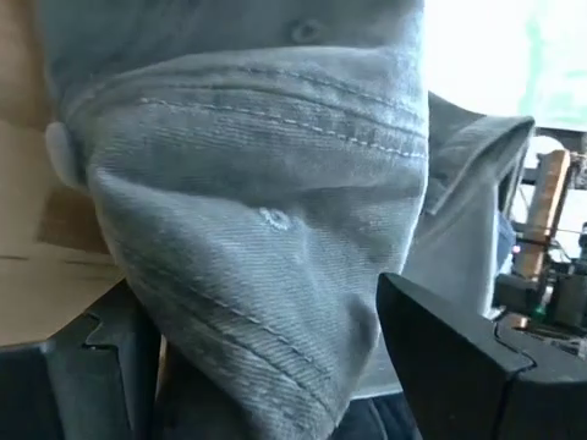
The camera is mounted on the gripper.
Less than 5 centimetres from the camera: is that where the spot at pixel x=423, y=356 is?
No.
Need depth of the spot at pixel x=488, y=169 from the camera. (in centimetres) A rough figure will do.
Roughly 26 centimetres.
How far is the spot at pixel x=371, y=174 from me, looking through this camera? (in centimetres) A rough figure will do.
Roughly 11 centimetres.
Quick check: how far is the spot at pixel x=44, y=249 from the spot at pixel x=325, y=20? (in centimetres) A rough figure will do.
Roughly 12 centimetres.
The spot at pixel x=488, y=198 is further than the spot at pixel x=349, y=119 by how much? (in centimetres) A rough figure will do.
Roughly 16 centimetres.
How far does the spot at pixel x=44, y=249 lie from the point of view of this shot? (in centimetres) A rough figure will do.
Roughly 13 centimetres.
